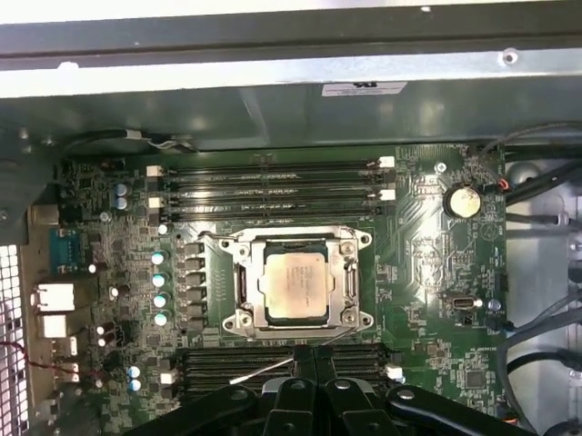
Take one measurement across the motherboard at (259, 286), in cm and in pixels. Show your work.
True size ≈ 27.9 cm
Edges: (85, 296), (504, 274)
Size in the image = sqrt((504 - 85)^2 + (296 - 274)^2) = 420 px
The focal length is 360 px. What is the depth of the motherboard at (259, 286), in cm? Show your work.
Distance = focal length * true size / size in the image = 360 * 27.9 / 420 = 23.9 cm
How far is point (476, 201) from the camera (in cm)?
23.6
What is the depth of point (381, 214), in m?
0.238
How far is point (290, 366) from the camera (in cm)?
24.3
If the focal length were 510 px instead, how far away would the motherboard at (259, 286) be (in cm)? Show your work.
Distance = focal length * true size / size in the image = 510 * 27.9 / 420 = 33.9 cm
